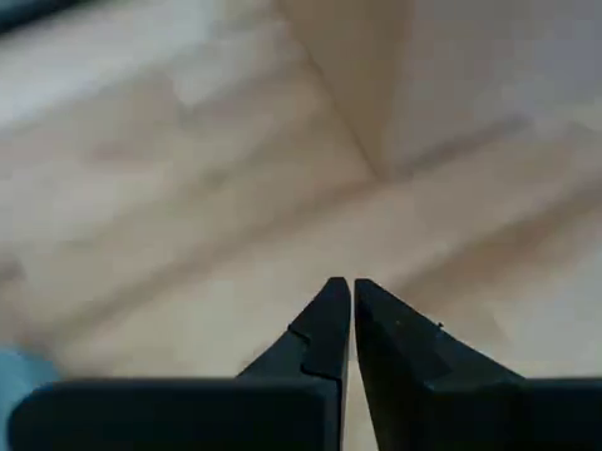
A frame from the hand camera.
how far is it the surface at (474, 158) to the surface at (168, 297)
Round it. Reply in plain English.
The direct distance between the surface at (474, 158) and the surface at (168, 297) works out to 11 inches.

Less than 9.8 inches between the lens and the surface at (203, 147)?
No

which one is more distant the surface at (474, 158) or the surface at (8, 138)
Reply in plain English.
Measured from the camera, the farther of the surface at (474, 158) and the surface at (8, 138) is the surface at (8, 138).

